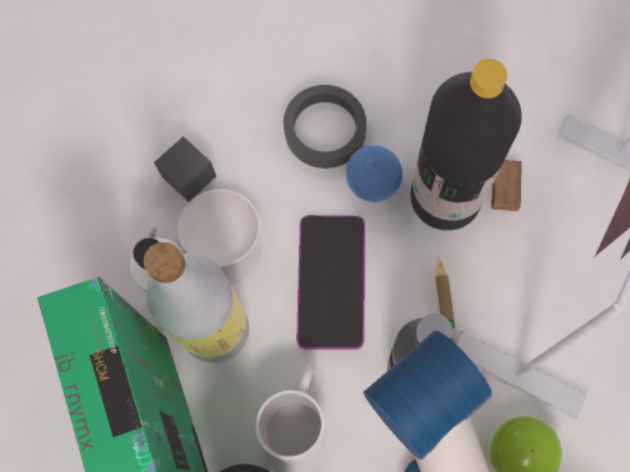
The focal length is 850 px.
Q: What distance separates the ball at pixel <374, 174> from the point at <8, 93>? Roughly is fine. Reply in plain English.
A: Around 463 millimetres.
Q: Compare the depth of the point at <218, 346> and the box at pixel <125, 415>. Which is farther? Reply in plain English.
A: I'd go with the point at <218, 346>.
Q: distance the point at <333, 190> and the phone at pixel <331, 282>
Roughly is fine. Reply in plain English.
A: Roughly 117 millimetres in a straight line.
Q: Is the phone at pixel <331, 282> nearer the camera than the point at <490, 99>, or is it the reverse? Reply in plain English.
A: Should be the point at <490, 99>.
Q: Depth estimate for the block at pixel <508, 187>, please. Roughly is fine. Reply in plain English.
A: Depth: 1000 millimetres.
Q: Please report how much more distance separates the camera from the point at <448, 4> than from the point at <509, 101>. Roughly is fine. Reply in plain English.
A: Close to 335 millimetres.
